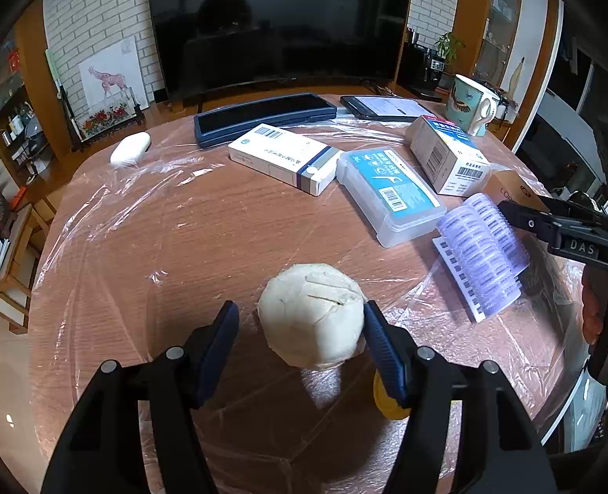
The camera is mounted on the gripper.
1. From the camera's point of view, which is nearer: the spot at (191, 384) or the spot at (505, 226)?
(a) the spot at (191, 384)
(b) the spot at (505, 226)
a
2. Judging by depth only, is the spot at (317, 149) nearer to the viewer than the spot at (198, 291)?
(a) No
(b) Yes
a
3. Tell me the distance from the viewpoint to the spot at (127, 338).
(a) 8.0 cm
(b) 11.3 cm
b
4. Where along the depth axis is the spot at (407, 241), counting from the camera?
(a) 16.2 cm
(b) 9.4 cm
a
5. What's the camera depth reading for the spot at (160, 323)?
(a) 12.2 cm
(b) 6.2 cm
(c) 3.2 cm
a
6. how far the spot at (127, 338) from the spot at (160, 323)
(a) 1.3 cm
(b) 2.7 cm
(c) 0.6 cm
b
